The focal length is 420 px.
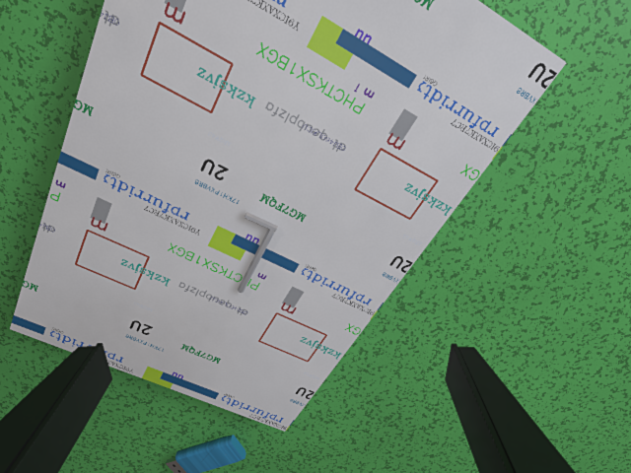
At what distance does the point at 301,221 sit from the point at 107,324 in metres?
0.111

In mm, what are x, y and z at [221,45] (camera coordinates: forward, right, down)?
(150, -34, -68)

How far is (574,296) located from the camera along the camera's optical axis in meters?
0.220

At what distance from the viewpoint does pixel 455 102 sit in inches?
6.28

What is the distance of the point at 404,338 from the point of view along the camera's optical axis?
0.232 m

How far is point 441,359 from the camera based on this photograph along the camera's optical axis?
23.9 cm

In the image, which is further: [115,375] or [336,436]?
[336,436]

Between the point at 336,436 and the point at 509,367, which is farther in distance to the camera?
the point at 336,436

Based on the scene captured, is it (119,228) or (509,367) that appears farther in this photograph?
(509,367)

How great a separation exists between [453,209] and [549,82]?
0.059 metres

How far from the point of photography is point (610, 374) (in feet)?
0.802

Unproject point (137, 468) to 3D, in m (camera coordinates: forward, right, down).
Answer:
(0.281, -0.119, 0.155)

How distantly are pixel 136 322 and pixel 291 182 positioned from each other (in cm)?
10.6

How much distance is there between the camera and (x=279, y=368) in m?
0.219

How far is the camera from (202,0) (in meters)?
0.144

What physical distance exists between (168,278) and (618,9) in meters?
0.215

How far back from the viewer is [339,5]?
145mm

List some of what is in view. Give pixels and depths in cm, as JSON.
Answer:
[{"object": "plug", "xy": [207, 455], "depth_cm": 26.5}, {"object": "book", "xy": [279, 148], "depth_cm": 16.7}, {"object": "hex key", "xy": [260, 249], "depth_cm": 18.5}]
